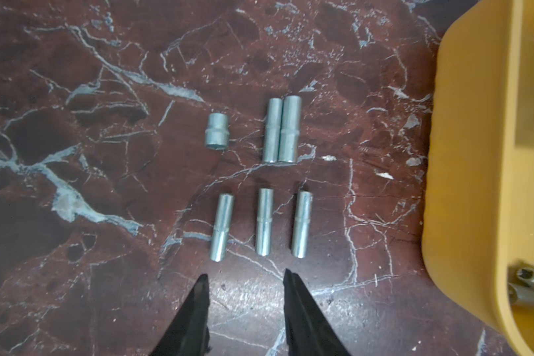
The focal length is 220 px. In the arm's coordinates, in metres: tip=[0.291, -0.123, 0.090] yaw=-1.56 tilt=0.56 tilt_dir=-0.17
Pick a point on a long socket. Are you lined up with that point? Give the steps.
Long socket: pixel (225, 201)
Where the gripper would land: (236, 235)
Offset right in the picture ≈ -0.009 m
Offset up in the picture ≈ 0.025 m
Picture right, in the arm's axes = (cos(yaw), sin(yaw)) = (cos(-1.56), sin(-1.56)) = (0.011, -1.000)
Picture up, in the arm's axes = (-sin(yaw), cos(yaw)) = (1.000, 0.011)
Move = offset right * picture right + offset up * picture up = -0.009 * (0.011, -1.000) + 0.025 * (1.000, 0.011) = (0.025, 0.009) m
New position = tip + move = (0.291, -0.123) + (0.025, 0.009) = (0.316, -0.114) m
Length of the move = sqrt(0.025^2 + 0.009^2) = 0.027 m
Lined up (within 0.02 m)? 0.027 >= 0.02, so no
